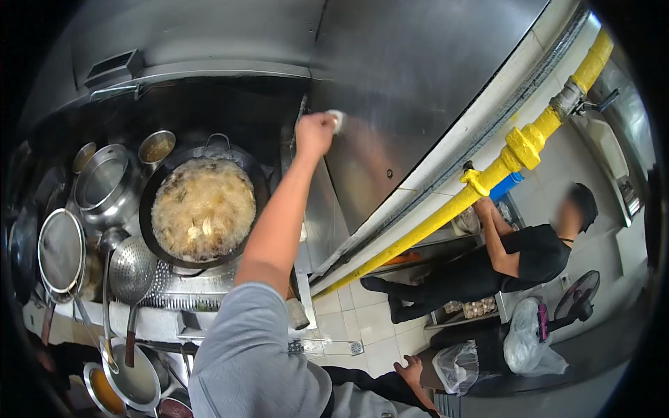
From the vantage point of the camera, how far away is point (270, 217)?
0.346 meters

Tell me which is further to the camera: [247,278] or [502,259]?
[502,259]

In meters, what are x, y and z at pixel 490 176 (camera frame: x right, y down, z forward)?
(0.209, -0.055, 0.229)

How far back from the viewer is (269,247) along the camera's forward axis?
1.075 ft

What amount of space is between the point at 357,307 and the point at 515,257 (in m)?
1.104

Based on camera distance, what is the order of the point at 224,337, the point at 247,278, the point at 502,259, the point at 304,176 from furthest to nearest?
the point at 502,259
the point at 304,176
the point at 247,278
the point at 224,337

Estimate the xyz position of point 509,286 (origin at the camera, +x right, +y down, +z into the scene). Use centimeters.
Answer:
(77.5, 30.6, 67.7)

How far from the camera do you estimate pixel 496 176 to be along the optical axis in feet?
0.729

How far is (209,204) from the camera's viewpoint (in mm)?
581

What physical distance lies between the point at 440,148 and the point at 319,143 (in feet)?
0.745

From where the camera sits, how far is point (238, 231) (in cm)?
58.4

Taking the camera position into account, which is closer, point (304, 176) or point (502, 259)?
point (304, 176)

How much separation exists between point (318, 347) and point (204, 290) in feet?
3.155

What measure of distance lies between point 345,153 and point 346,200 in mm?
124

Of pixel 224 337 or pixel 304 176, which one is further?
pixel 304 176

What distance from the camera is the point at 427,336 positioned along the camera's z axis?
1.480 metres

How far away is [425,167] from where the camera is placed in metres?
0.268

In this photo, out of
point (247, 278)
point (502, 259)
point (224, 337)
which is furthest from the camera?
point (502, 259)

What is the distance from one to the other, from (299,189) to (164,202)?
502mm

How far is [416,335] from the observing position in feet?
4.849

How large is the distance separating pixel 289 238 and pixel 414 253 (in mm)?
1530

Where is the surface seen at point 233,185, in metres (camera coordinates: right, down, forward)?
(-0.330, -0.103, 0.640)

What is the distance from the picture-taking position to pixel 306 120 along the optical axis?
15.15 inches
